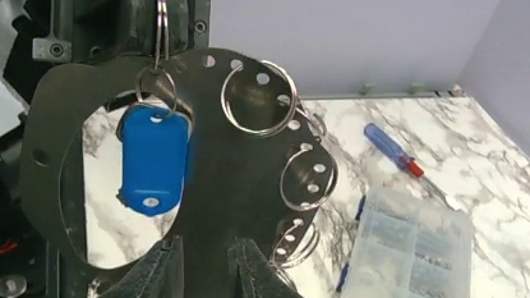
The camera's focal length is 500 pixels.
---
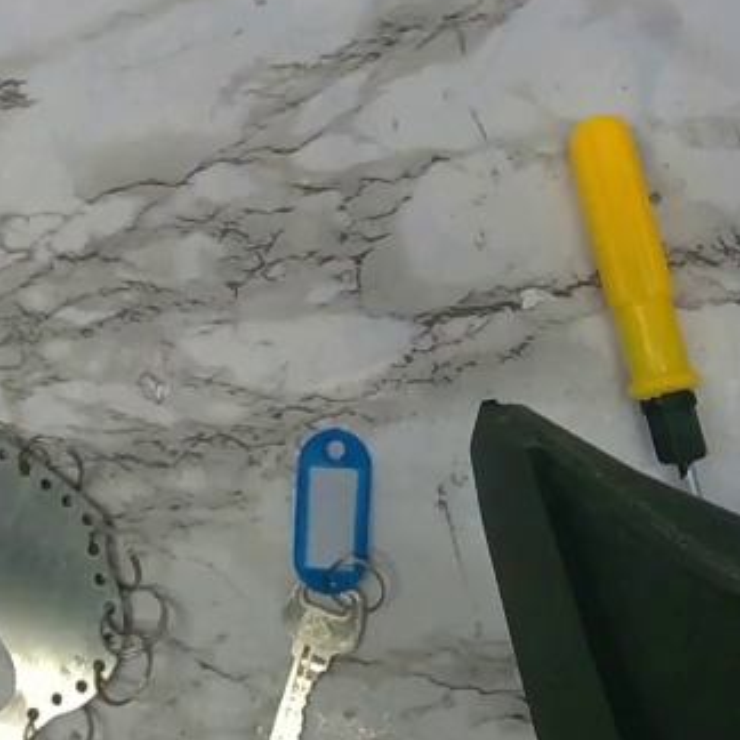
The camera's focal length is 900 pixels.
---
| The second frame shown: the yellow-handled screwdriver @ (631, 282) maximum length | 103 mm |
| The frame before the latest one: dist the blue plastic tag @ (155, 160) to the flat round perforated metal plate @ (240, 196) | 30 mm |
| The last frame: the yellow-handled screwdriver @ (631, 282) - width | 17 mm |
